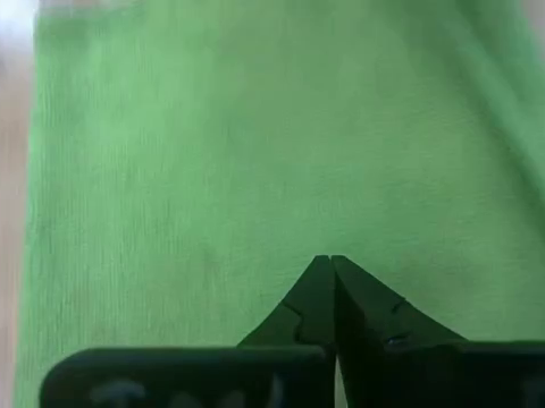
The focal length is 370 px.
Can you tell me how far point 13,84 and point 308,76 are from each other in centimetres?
16.1

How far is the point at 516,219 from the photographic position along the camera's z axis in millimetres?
107

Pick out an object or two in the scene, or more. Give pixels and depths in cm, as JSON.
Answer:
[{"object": "green towel", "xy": [270, 149], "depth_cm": 14.2}]

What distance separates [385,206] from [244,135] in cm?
6.2

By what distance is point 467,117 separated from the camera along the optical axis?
12.4 centimetres

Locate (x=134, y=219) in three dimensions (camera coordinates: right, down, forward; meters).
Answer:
(-0.054, 0.006, 0.149)

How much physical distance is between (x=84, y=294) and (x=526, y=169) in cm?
16.2

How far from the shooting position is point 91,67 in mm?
188

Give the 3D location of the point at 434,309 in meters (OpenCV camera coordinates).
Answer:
(0.048, 0.031, 0.106)

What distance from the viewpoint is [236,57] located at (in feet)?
0.536

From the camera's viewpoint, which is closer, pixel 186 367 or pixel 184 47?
pixel 186 367

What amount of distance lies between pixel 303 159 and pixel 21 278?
125 mm

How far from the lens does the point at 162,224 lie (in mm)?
144

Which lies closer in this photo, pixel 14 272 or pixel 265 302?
pixel 265 302

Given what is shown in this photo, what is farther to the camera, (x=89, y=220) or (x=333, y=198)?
(x=89, y=220)

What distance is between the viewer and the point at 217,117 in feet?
0.508

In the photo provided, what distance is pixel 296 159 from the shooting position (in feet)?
0.450

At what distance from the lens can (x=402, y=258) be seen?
0.113m
